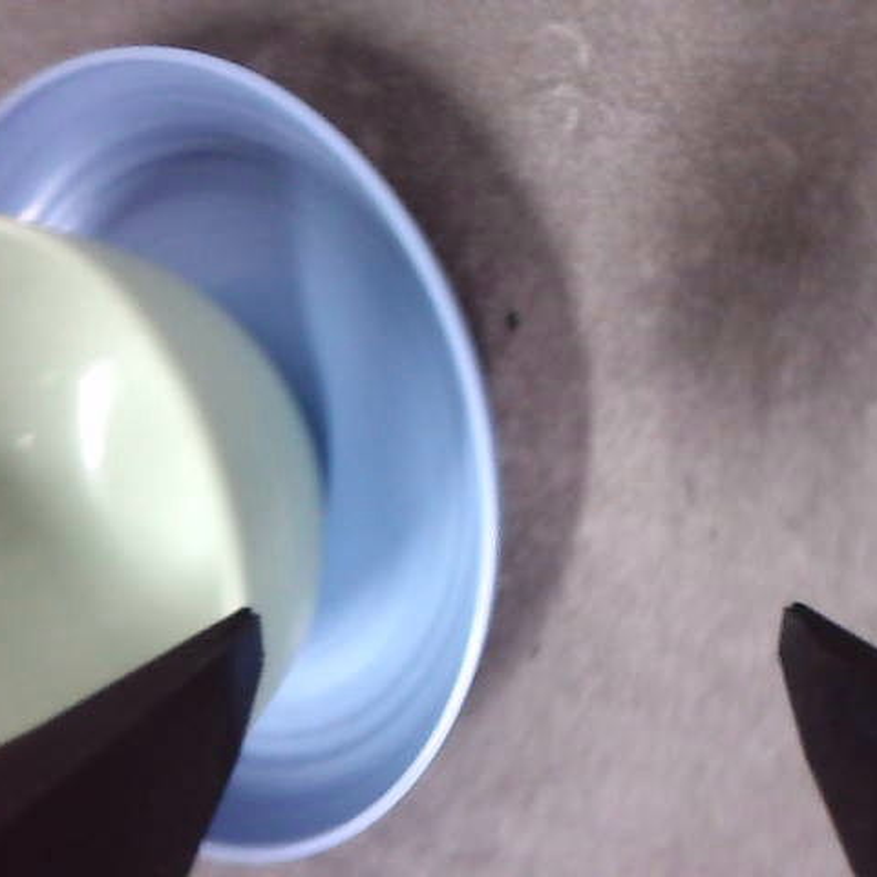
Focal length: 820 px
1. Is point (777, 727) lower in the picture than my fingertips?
yes
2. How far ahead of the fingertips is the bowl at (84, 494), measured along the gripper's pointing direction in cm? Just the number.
11.2
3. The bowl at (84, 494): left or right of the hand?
left
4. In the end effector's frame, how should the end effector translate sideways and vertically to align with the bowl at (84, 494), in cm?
left by 12.5; down by 3.0
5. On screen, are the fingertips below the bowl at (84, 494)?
yes
